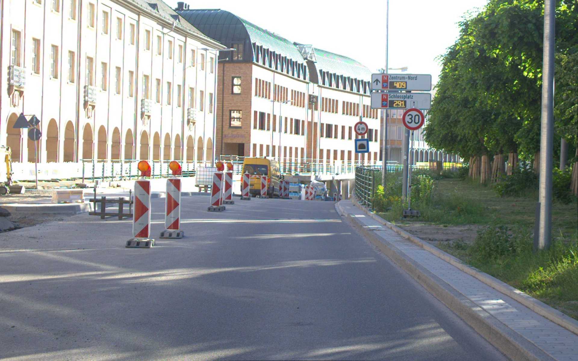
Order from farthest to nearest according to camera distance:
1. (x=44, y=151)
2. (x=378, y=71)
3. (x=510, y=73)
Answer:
(x=44, y=151) → (x=510, y=73) → (x=378, y=71)

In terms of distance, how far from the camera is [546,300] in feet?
33.7

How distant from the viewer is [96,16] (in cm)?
6846

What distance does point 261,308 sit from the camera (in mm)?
11129

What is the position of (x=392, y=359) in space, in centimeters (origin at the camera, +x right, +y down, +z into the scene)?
(84, 145, 821)

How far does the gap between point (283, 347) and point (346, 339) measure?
67 cm

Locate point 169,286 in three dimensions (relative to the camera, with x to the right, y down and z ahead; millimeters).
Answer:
(-1464, 1349, 12804)

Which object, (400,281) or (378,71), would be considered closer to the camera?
(400,281)

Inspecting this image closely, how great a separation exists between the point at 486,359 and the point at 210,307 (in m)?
3.65

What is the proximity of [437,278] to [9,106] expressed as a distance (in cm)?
4389

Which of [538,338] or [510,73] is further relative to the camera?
[510,73]

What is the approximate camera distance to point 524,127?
47.4 metres

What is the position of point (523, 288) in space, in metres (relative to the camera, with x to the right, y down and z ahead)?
(2.61, 1.22, 11.39)

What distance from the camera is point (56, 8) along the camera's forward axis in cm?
6058

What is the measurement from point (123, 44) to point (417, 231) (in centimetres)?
5653

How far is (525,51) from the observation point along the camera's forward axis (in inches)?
1341

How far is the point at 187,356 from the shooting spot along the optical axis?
8.21 metres

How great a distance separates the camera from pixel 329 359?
8157 mm

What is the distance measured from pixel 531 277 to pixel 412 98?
19.8 meters

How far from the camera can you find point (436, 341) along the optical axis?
902 centimetres

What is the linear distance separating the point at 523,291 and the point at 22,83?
47117mm

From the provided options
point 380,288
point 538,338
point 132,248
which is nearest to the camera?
point 538,338

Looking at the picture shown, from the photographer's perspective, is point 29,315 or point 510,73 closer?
point 29,315
